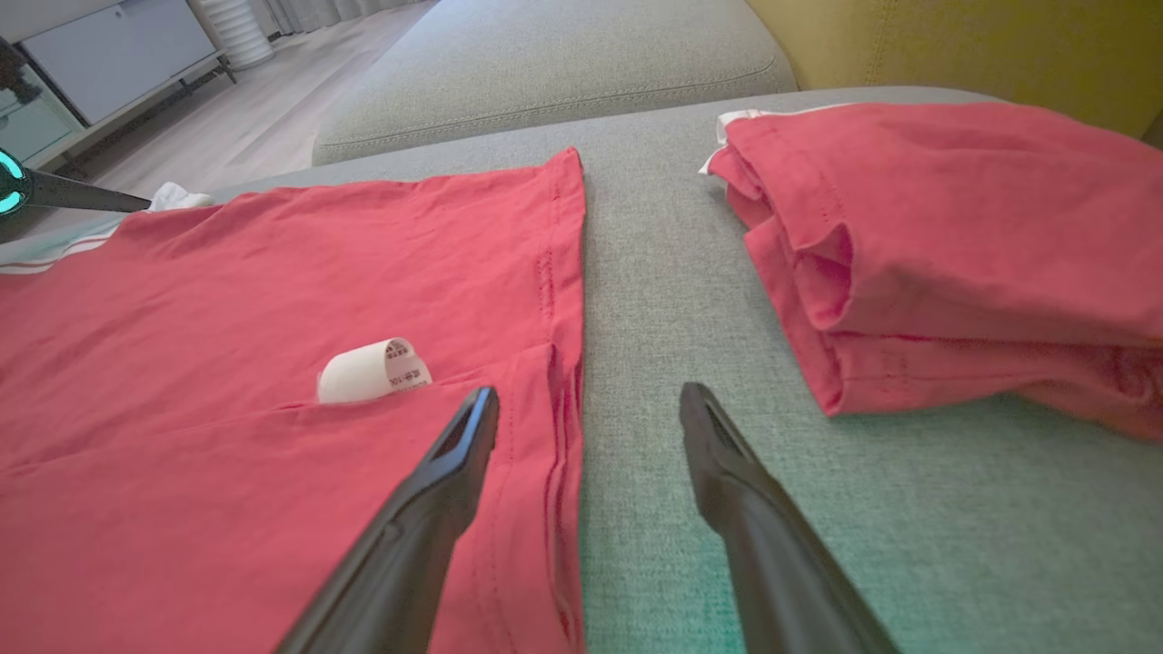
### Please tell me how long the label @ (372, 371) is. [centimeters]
3.5

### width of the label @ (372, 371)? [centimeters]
1.7

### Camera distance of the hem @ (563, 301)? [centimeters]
16.3

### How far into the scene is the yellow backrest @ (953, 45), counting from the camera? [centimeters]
34.0

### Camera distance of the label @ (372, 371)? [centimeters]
14.1

